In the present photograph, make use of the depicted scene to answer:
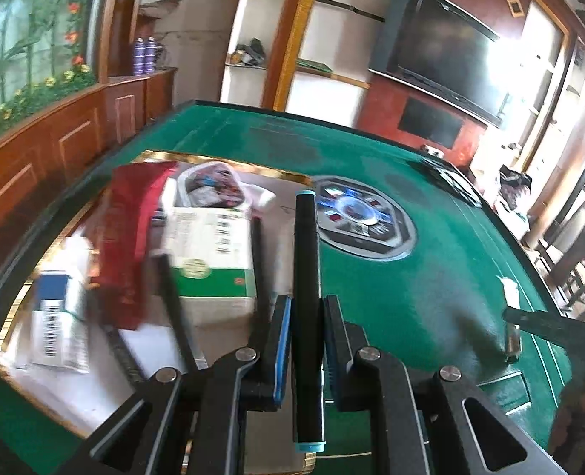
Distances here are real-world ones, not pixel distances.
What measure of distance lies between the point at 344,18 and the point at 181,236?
1.67 metres

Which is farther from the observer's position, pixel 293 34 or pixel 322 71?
pixel 322 71

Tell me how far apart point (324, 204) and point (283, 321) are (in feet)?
0.92

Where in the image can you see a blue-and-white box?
[58, 324]

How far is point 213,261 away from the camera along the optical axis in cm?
18.9

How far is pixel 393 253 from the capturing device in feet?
1.04

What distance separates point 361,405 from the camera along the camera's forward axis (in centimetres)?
6.5

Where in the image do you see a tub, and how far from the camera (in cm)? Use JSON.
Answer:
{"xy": [213, 185], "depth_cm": 28.3}

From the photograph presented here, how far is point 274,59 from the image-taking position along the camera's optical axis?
1274mm

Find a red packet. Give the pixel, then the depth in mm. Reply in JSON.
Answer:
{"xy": [133, 243], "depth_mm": 190}

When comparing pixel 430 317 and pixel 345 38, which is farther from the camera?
pixel 345 38

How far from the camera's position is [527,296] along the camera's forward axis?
11.97 inches

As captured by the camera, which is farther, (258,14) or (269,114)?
(258,14)

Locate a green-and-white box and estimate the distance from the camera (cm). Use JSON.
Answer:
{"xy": [211, 264], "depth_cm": 18.7}

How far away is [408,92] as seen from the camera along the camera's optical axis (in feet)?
4.69

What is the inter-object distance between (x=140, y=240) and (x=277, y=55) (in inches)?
59.26

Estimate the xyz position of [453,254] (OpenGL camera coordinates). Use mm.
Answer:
(244, -26, -345)

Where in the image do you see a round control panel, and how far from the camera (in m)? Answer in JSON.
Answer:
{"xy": [362, 219], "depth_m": 0.356}

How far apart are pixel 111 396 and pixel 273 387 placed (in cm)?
15.0

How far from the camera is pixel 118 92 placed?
97.0cm

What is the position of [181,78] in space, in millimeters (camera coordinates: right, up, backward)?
(-757, 1053, -1400)

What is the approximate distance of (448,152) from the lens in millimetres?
1715

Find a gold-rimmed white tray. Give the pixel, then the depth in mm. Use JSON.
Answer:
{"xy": [233, 164], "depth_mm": 321}
